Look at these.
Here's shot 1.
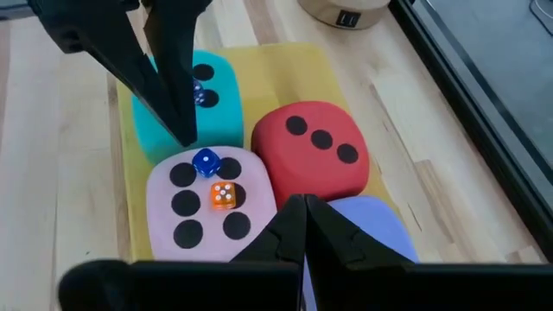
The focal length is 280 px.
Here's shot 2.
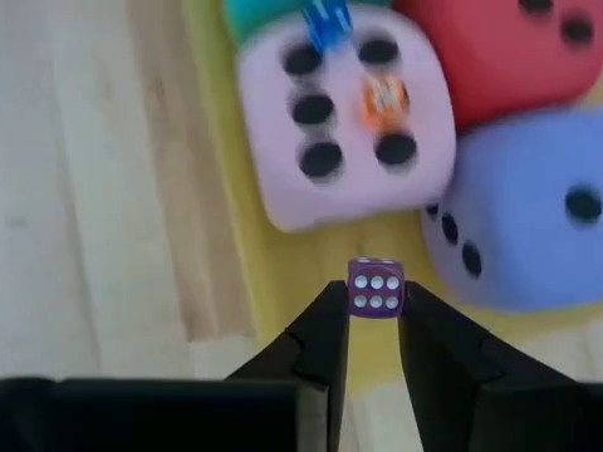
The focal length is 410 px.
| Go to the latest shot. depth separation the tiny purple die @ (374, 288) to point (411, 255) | 13.6 centimeters |
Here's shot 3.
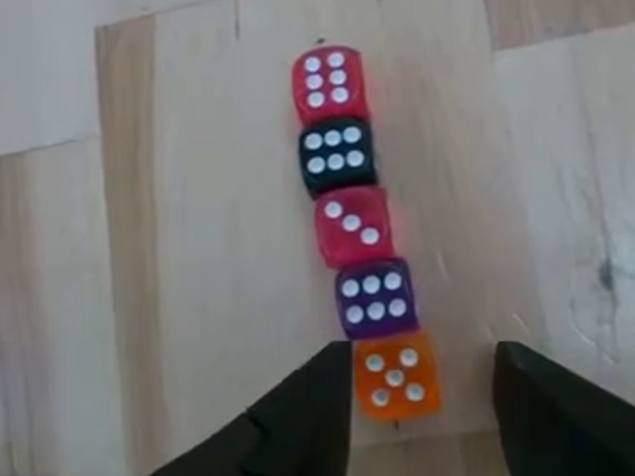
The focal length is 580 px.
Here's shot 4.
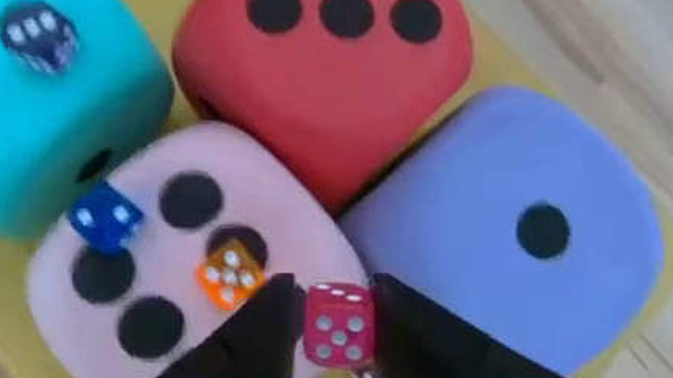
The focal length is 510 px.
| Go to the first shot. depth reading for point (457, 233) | 29.1 centimeters |
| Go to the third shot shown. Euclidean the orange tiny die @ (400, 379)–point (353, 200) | 3.3 centimeters |
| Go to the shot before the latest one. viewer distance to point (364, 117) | 11.4 centimeters |
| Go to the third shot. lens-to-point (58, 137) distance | 14.1 centimeters |
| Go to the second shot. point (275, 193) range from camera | 16.0 centimeters |
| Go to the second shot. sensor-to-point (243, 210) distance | 23.2 centimeters |
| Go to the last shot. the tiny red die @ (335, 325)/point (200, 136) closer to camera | the tiny red die @ (335, 325) |
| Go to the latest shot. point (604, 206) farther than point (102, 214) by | 4.3 centimeters |
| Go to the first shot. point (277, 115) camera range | 21.9 centimeters |
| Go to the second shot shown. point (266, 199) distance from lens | 16.6 centimeters |
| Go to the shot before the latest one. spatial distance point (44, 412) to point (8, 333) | 2.0 centimeters |
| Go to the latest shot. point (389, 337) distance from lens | 8.9 centimeters |
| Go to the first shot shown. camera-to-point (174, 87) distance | 14.7 centimeters |
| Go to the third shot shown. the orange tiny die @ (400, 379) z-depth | 10.1 centimeters |
